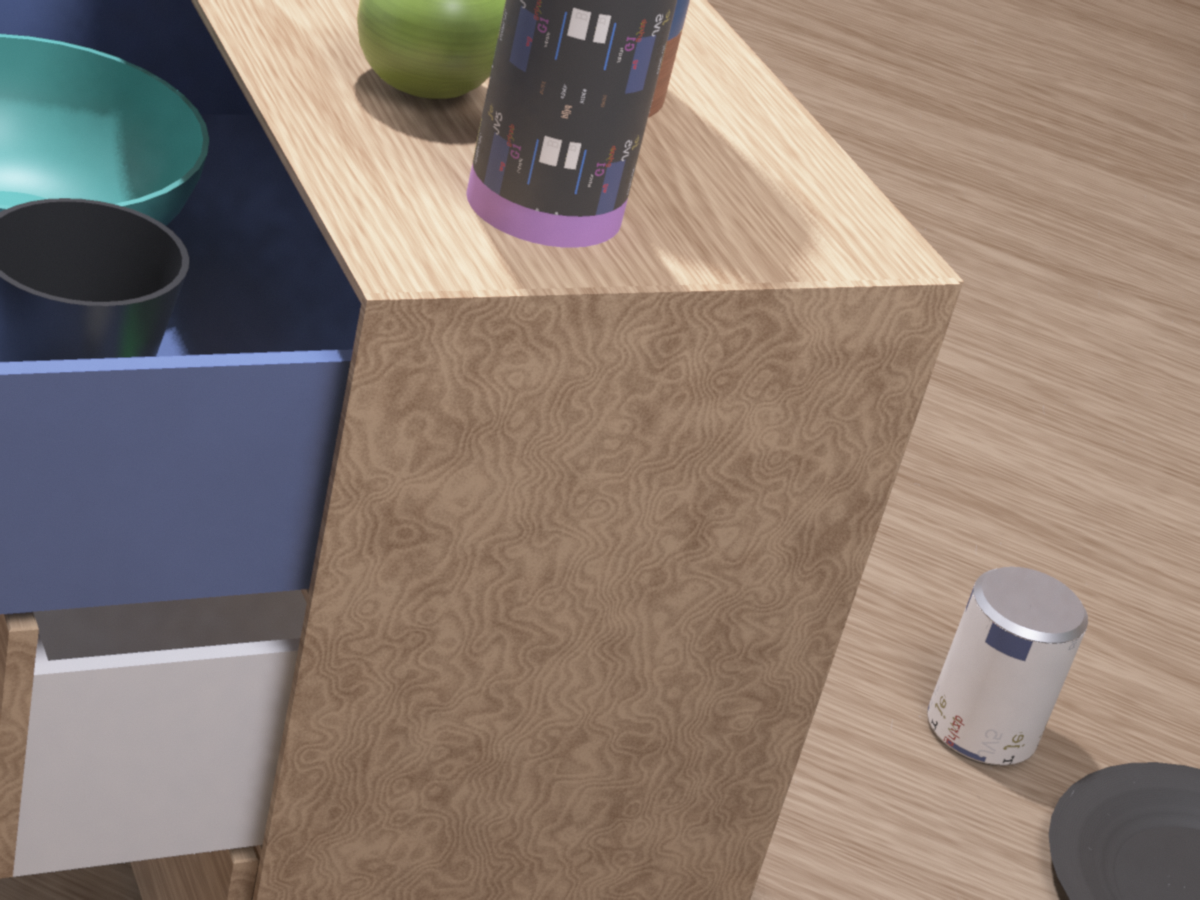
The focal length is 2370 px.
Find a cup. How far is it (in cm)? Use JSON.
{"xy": [88, 270], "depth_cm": 109.8}
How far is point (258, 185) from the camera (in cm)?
128.7
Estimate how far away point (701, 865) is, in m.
1.216
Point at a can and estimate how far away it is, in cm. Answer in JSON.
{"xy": [1007, 665], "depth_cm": 146.3}
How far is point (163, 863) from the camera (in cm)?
121.0
